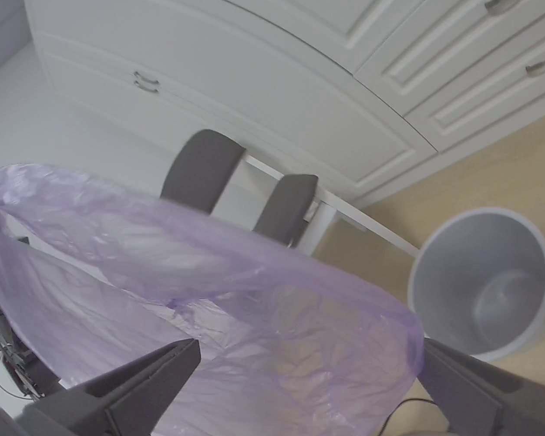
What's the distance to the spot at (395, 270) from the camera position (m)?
The camera is 0.661 metres from the spot at (395, 270).
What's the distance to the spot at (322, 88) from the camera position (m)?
The camera is 0.571 metres from the spot at (322, 88).
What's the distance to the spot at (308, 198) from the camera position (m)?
The camera is 0.453 metres from the spot at (308, 198).
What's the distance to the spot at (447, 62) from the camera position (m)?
The camera is 0.366 metres from the spot at (447, 62).
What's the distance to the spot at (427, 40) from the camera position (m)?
The camera is 0.348 metres from the spot at (427, 40).
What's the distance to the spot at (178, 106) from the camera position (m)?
The camera is 0.800 metres from the spot at (178, 106).
